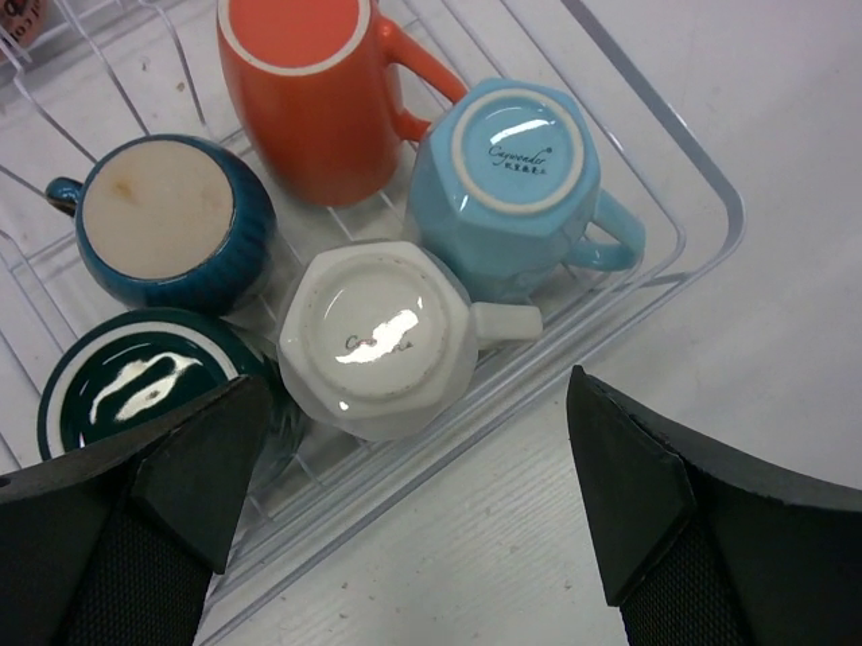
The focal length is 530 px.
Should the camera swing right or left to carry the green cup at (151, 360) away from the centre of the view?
Right
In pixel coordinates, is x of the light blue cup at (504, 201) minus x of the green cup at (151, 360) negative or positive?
Positive
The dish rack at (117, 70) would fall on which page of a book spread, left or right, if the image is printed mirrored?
Right
